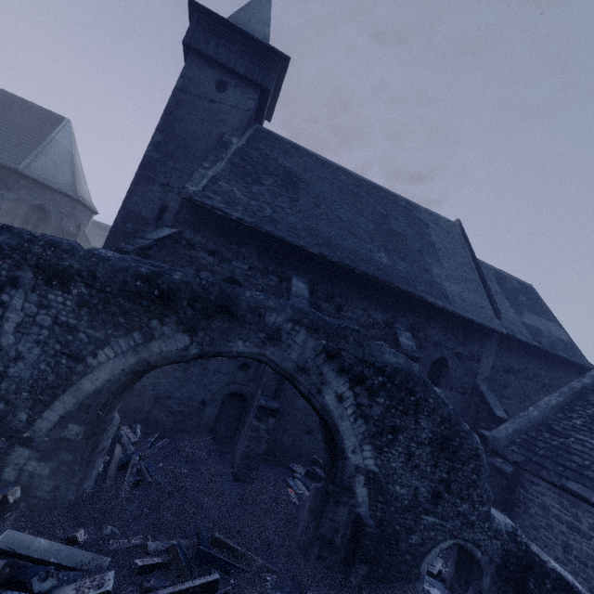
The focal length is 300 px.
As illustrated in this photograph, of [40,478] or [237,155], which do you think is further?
[237,155]

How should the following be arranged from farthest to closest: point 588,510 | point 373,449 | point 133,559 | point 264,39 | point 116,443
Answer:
point 264,39
point 588,510
point 116,443
point 373,449
point 133,559

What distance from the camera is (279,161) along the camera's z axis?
1315cm

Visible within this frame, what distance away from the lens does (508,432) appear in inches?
403

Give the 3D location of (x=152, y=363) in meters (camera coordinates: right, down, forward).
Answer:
(-2.59, 1.19, 5.34)

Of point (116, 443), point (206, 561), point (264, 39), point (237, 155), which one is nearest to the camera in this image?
point (206, 561)

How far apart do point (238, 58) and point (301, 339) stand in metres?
13.0

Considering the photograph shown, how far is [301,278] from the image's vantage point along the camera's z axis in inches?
404

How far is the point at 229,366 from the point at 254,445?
255cm

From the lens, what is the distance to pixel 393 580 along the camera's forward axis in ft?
19.2

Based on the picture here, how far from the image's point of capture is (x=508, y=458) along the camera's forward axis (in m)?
9.52

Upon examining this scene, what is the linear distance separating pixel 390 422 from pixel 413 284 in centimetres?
690

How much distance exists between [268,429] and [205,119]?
1203 cm

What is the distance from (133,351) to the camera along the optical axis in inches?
208

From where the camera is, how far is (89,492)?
17.6 ft

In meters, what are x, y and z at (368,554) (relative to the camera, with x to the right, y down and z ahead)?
(1.29, 4.67, 5.39)

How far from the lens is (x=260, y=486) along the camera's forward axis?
8047 mm

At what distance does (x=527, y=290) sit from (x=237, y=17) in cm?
2077

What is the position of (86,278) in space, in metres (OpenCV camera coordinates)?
(-3.68, -0.32, 5.20)

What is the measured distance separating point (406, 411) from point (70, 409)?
20.4 feet

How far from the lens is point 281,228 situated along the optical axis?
1023 cm

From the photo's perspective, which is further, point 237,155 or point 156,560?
point 237,155

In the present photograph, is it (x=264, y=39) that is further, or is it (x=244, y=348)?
(x=264, y=39)
